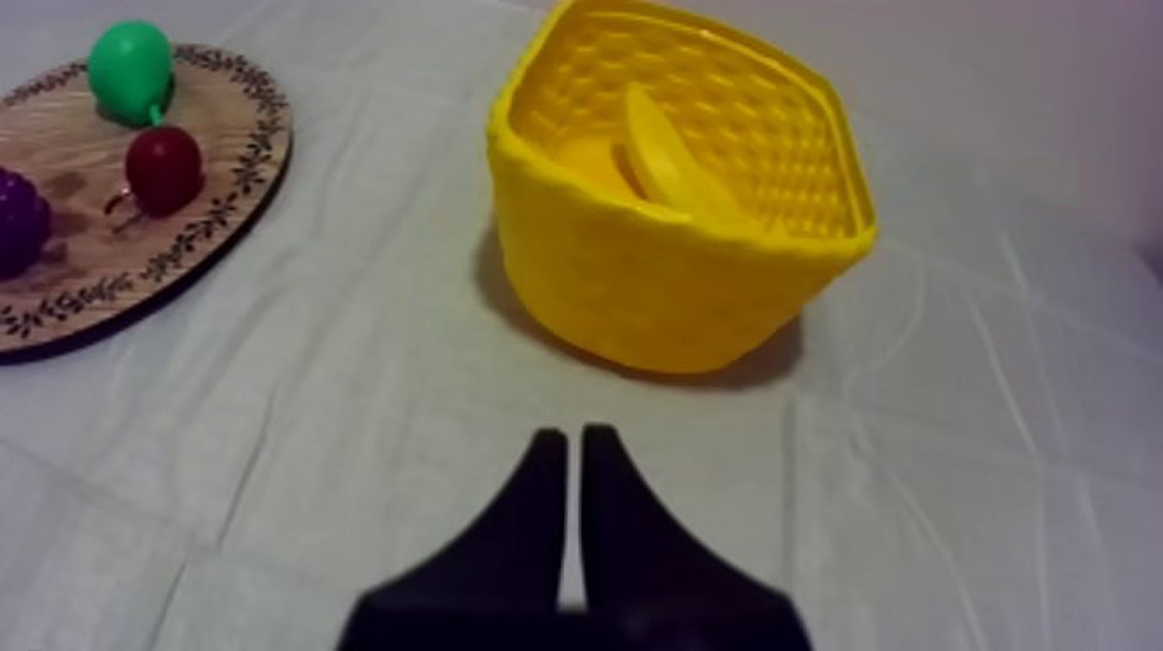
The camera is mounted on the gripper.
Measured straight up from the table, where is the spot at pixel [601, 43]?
7.6 cm

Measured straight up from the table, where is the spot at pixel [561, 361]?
0.0 cm

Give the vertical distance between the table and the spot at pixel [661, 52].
7.6 cm

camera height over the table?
25.8 cm

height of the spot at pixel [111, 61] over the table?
4.4 cm

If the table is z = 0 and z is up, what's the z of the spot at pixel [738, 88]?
6.8 cm

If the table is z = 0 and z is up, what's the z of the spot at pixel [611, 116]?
2.5 cm

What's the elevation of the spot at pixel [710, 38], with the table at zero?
9.4 cm

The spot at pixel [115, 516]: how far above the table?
0.0 cm

